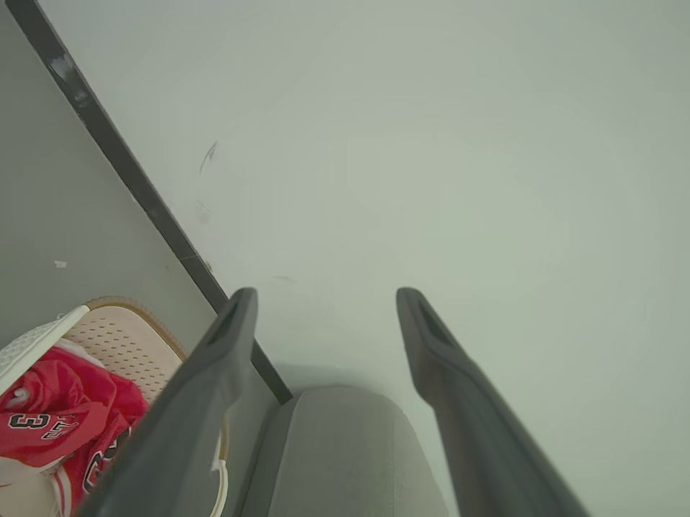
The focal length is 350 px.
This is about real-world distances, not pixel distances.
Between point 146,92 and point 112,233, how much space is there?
0.226 m

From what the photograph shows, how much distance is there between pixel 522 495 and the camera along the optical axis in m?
0.056

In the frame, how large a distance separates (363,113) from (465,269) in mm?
307

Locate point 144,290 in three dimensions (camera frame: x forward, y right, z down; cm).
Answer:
(58.6, -33.9, 5.5)

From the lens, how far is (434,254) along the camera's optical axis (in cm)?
59.9

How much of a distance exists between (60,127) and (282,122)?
0.332m

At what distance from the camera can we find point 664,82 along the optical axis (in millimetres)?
406

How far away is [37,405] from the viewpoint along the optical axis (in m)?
0.318

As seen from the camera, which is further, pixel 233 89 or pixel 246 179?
pixel 246 179

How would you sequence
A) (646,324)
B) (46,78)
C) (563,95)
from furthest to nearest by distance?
1. (646,324)
2. (46,78)
3. (563,95)

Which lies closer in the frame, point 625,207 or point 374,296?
point 625,207

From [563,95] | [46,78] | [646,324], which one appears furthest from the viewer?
[646,324]

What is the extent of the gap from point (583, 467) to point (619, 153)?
80.7cm

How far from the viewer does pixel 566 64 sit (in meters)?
0.418

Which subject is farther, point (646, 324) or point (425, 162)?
point (646, 324)

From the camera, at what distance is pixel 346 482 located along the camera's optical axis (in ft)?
1.959

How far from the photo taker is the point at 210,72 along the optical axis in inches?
18.84

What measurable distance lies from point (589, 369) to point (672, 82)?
51.6 centimetres

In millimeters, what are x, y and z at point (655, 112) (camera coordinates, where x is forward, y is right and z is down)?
(426, 380, -179)

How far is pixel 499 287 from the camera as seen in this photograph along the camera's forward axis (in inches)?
24.30

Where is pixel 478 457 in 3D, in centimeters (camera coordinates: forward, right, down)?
(6.3, 2.3, 3.5)

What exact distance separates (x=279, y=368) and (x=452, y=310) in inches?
16.64

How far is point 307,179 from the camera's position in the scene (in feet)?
1.816
